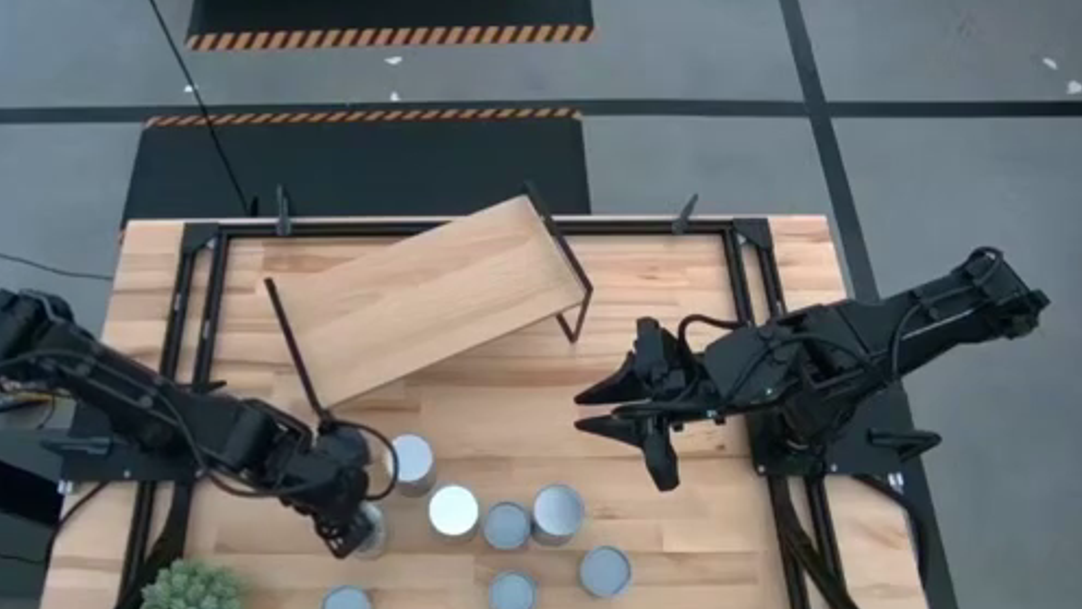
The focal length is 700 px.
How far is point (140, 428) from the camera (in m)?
0.883
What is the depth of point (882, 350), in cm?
62.0
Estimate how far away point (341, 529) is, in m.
0.789
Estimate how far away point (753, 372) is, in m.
0.573
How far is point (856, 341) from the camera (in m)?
0.621
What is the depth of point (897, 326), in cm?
63.7
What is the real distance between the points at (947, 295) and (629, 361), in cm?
30.0
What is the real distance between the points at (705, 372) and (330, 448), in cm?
43.0
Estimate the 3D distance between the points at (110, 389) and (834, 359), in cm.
66.4
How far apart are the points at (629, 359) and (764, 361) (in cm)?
16.0
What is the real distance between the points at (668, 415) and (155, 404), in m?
0.495
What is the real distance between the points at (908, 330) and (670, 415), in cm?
22.6
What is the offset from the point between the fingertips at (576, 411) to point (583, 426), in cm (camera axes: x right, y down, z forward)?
0.4, 1.4, -1.8
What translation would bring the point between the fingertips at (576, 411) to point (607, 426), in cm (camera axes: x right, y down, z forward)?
2.5, 1.1, -3.8
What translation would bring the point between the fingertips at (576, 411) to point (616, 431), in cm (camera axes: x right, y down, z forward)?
3.5, 1.6, -3.2
